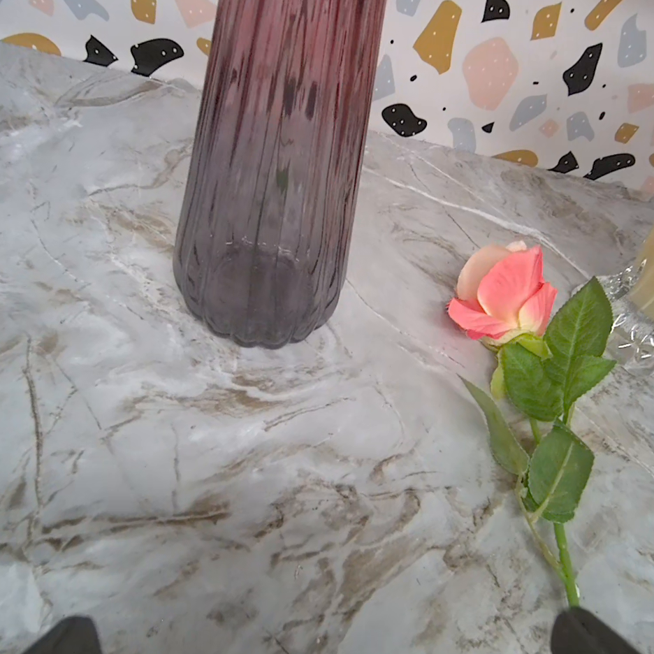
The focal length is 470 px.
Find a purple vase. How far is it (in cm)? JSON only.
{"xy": [287, 93], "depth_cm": 19.1}
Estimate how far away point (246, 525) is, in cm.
22.0
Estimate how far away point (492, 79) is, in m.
0.466
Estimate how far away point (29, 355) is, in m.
0.244
